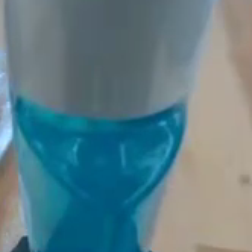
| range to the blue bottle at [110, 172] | 55 mm. |
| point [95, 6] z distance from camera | 43 mm. |
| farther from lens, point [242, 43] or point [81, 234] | Point [242, 43]. |
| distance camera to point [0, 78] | 300 mm. |
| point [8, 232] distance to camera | 223 mm. |
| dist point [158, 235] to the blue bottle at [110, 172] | 195 mm. |
